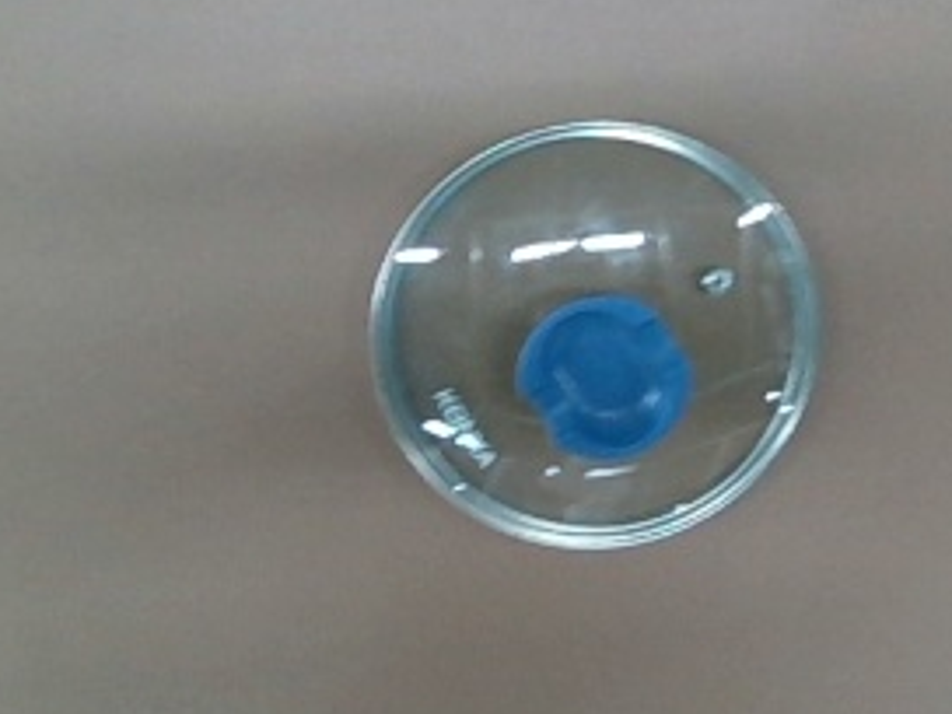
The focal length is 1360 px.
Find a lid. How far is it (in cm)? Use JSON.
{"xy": [593, 334], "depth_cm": 47.9}
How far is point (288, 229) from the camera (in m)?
0.513
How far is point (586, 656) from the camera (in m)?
0.566
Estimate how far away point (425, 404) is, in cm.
53.2
